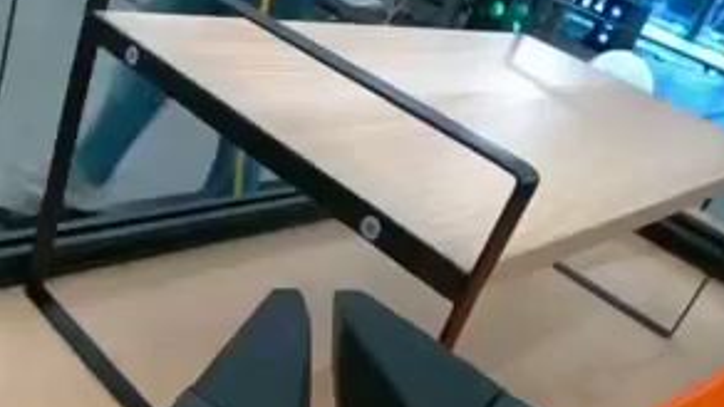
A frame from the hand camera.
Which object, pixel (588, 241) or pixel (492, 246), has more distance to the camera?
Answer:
pixel (588, 241)
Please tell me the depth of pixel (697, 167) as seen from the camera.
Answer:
0.459 m
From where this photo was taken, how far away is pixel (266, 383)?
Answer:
0.077 m
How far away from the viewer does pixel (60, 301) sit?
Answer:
0.393 m
